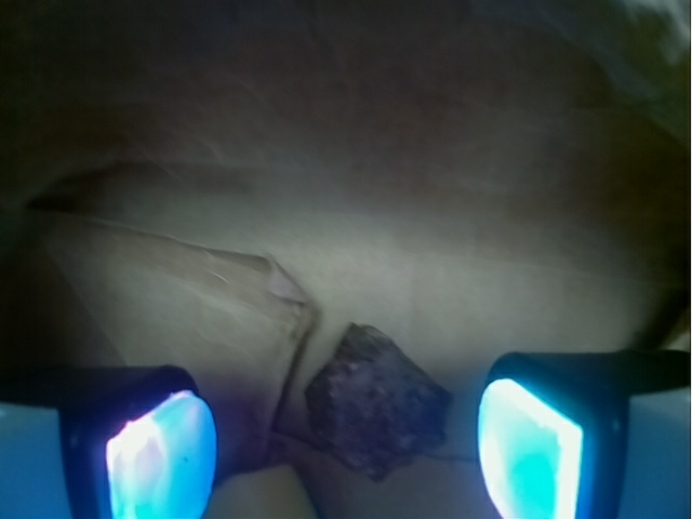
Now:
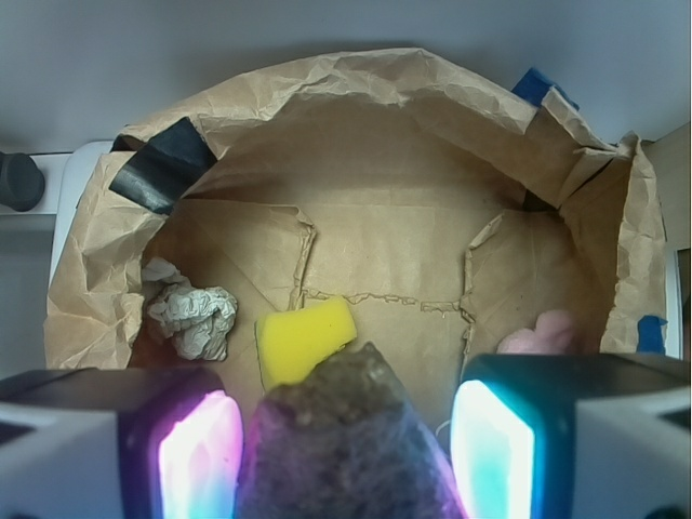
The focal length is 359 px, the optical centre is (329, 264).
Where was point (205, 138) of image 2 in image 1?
out of view
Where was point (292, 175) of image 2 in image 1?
[268, 176]
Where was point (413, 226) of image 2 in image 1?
[519, 307]
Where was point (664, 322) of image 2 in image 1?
out of view
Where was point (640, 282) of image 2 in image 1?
out of view
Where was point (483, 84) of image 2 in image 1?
out of view
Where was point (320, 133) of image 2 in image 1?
[343, 77]
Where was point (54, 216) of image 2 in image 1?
out of view
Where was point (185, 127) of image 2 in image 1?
out of view
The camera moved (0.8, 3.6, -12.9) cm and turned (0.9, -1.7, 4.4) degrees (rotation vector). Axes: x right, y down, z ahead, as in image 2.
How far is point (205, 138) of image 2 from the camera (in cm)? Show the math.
Match in image 1: out of view, so can't triangulate
Depth ≈ 14.3 cm
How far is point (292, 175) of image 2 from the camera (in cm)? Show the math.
Match in image 1: (268, 176)
Lens distortion: small
Corrected for the turn = (268, 176) rotated by (-0.9, 1.7, -4.4) degrees = (273, 187)
Disparity in x = 273 - 292 = -19 px
Pixels from centre = 273 - 329 = -56 px
Depth = (focal length * move right - pixels from centre * move ahead) / disparity = (359 * 0.8 - (-56) * (-12.9)) / (-19) = (287.2 - 722.4) / (-19) = -435.2 / (-19) = 22.9 cm
